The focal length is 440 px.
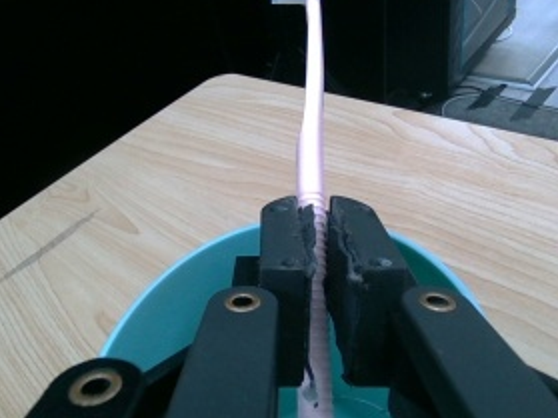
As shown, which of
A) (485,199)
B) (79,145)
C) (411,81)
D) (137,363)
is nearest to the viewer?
(137,363)

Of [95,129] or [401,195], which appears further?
[95,129]

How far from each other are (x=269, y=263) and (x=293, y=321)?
1.1 centimetres

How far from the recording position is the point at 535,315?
18.9cm

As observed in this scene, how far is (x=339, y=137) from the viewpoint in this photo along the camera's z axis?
0.32 meters

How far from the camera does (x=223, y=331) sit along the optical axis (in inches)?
2.50

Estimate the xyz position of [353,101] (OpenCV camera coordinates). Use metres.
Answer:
(0.059, -0.087, 0.351)

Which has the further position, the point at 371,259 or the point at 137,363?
the point at 137,363

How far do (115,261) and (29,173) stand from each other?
0.70 meters

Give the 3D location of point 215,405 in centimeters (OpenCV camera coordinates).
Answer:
(-0.8, 2.3, 5.1)

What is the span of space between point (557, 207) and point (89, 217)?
0.30 metres

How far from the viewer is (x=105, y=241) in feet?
0.96

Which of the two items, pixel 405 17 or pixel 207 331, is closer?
pixel 207 331

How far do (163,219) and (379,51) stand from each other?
111.5 cm

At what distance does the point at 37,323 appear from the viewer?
25.3cm

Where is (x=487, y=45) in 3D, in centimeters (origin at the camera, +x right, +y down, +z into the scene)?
(75.7, -59.8, 157.9)

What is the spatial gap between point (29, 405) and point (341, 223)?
0.673 ft

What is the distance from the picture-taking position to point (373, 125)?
12.59 inches

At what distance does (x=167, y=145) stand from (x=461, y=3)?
1.21 metres

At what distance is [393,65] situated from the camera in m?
1.41

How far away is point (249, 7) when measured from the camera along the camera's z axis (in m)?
1.19

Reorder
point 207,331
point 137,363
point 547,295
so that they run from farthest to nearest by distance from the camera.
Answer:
point 547,295 > point 137,363 > point 207,331

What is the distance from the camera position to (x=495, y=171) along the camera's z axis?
0.845ft
